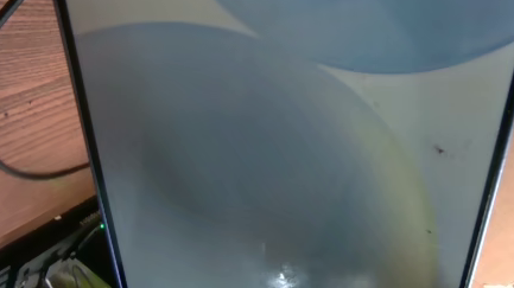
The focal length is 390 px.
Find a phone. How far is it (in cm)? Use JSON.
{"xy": [298, 101], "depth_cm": 6.5}
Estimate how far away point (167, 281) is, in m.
0.081
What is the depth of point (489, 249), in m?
0.907
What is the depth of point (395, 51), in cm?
6.1
